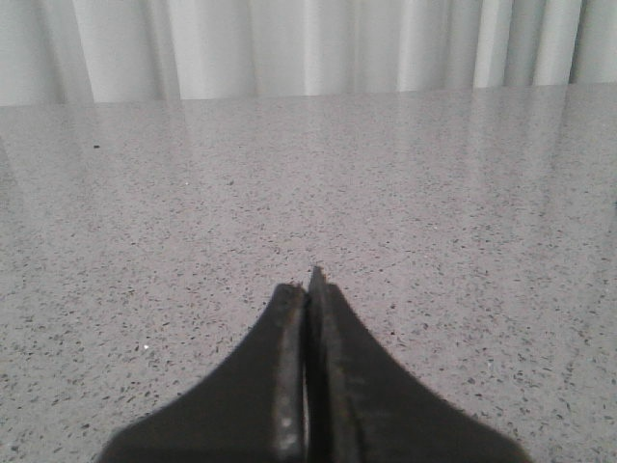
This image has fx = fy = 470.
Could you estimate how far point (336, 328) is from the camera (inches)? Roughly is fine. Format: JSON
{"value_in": 4}
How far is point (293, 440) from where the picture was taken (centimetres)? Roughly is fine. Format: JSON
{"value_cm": 6}
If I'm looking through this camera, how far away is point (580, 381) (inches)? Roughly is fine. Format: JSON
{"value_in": 7}
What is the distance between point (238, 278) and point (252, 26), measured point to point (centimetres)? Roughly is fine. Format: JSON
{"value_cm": 50}
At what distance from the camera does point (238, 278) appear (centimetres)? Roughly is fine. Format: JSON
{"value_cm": 27}
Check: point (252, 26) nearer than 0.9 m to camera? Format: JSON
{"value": true}
